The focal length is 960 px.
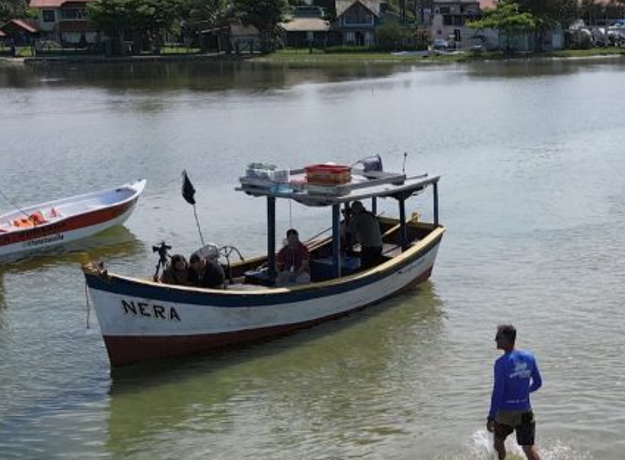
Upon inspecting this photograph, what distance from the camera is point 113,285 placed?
49.1 feet

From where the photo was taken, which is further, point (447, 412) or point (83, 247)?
point (83, 247)

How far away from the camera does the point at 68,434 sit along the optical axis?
13481 mm

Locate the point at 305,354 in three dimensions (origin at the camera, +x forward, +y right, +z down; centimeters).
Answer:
(1657, -13, 216)

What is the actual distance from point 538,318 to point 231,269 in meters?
5.95

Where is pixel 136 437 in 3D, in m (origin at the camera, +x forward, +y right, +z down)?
(13.33, -2.45, 2.88)

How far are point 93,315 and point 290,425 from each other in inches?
301

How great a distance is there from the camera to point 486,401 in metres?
14.0

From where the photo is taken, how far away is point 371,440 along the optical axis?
12864mm

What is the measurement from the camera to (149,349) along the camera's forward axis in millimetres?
15839

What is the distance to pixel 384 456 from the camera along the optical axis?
1228 centimetres

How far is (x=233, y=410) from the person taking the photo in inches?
560

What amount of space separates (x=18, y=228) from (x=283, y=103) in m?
42.1

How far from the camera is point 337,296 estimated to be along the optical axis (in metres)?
17.9

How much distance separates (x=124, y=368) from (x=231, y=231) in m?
11.4

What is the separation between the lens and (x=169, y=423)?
13783 mm

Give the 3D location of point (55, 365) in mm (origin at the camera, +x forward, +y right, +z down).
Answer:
(16483, -4395, 2316)

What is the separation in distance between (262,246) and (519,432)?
14.6 m

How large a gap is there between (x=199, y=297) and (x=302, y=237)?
1044 cm

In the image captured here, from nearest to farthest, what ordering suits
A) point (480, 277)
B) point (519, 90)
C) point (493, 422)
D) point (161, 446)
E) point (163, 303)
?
1. point (493, 422)
2. point (161, 446)
3. point (163, 303)
4. point (480, 277)
5. point (519, 90)

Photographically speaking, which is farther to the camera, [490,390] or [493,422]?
[490,390]

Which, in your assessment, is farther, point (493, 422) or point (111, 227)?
point (111, 227)

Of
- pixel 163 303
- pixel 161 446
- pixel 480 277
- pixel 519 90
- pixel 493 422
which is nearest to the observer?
pixel 493 422
